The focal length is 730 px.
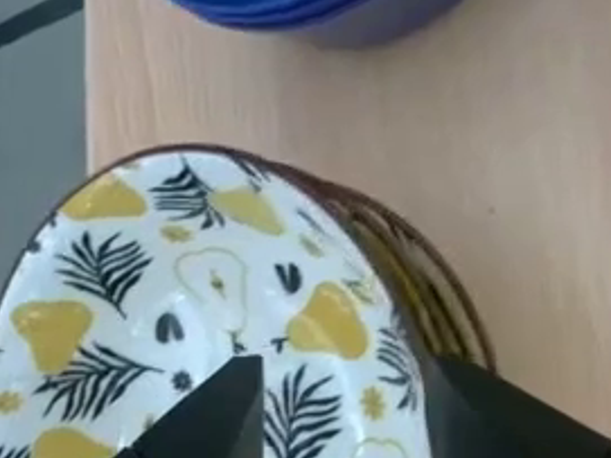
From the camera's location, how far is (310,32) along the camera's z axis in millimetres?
215

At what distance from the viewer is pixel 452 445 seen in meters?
0.093

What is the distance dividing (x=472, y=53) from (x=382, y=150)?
0.121ft

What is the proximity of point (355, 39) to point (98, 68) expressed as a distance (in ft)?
0.409

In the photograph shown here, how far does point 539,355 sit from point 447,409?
102mm

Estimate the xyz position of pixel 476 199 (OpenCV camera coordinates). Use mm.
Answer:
(47, -8, 202)

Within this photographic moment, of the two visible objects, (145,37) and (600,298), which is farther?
(145,37)

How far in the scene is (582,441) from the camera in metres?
0.076

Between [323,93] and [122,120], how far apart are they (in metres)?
0.087

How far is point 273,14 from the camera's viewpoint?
0.596 feet

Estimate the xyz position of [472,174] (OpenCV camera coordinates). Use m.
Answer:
(0.046, -0.015, 0.204)

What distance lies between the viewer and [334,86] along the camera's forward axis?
0.760ft

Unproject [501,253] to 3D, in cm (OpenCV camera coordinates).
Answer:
(5.2, 0.7, 19.7)

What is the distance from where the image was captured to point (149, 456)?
7.0 centimetres

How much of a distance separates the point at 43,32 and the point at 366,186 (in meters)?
1.854

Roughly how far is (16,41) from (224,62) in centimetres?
187.9

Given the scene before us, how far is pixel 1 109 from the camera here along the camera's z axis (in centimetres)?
192.3

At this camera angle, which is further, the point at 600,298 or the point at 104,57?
the point at 104,57

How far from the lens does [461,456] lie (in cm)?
9.0

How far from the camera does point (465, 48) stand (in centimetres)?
21.1
